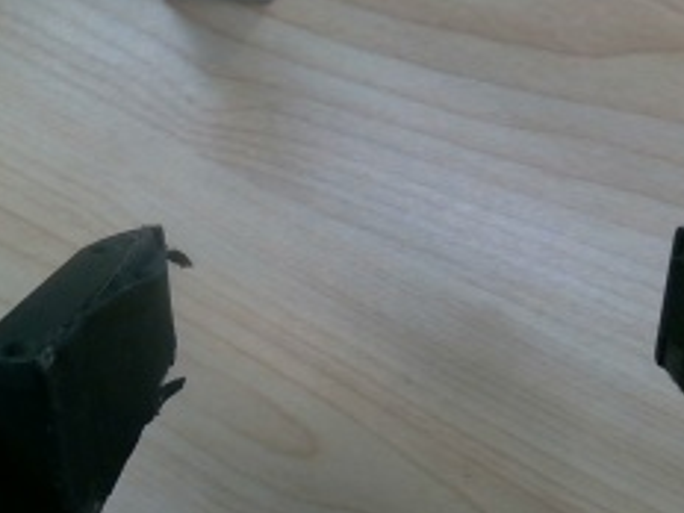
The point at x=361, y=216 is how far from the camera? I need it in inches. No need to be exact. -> It's roughly 6 in from the lens.
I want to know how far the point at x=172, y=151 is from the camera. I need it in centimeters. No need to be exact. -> It's 15 cm away.
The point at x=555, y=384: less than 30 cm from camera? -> Yes.
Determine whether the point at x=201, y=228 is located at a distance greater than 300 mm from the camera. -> No.
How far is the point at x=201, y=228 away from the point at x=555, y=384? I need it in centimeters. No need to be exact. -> Straight line: 9 cm.
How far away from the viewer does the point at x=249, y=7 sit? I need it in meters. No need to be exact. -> Maybe 0.15 m.
